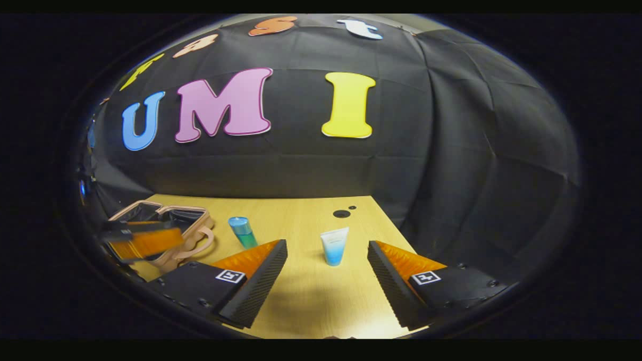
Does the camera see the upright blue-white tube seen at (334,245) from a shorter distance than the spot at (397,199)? yes
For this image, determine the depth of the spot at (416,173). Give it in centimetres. 64.7 centimetres
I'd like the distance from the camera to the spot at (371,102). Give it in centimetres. 51.2 centimetres
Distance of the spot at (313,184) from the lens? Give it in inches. 23.9 inches
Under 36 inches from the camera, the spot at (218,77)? yes
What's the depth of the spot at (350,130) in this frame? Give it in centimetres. 53.6 centimetres
